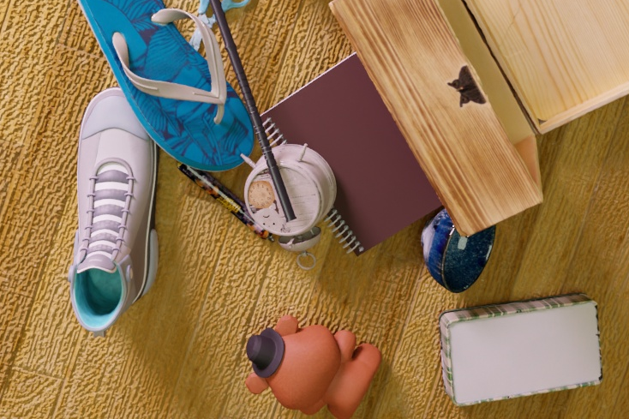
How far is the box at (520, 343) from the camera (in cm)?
100.3
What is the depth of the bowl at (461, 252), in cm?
96.3
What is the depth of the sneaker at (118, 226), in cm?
84.9
